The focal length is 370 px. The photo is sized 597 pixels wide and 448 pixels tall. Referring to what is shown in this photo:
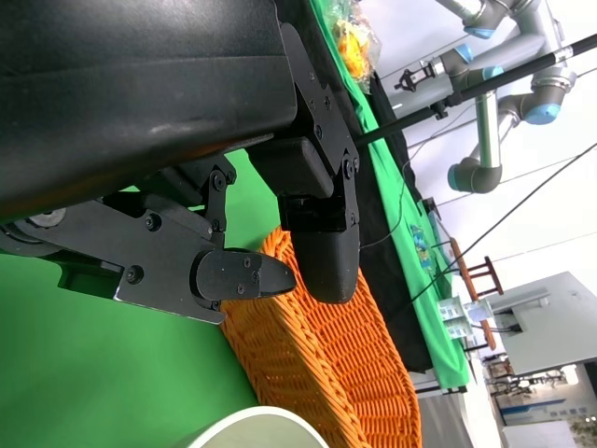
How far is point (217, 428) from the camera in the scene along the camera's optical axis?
140 millimetres

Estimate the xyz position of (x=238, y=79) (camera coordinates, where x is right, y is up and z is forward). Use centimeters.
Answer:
(-1.3, 2.8, 7.0)

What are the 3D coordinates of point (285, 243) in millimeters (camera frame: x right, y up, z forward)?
(-14, -14, 270)

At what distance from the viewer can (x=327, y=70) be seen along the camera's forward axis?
0.787m

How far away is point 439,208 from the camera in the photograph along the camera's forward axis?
191.9cm

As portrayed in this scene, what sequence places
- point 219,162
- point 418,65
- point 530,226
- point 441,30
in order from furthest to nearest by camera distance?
point 530,226 > point 441,30 > point 418,65 > point 219,162

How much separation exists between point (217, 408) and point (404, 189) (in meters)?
0.840

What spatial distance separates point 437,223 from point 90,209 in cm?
159.1

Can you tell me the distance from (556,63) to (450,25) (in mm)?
1073

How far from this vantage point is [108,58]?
0.052 m

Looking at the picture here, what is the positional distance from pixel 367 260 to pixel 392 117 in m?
0.559

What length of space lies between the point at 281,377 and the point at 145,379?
0.104 m

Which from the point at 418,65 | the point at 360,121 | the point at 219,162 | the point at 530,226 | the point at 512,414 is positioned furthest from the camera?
the point at 512,414

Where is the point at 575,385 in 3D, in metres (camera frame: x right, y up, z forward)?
(3.676, -2.192, 4.914)

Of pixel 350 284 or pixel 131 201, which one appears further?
pixel 350 284

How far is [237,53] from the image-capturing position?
70 mm

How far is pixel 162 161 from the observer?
0.062 m

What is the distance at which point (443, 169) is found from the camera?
1.850m

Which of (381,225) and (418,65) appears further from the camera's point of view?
(418,65)

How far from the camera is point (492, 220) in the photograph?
1.862 m

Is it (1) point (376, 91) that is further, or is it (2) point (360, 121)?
(1) point (376, 91)

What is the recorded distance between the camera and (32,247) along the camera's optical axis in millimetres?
69
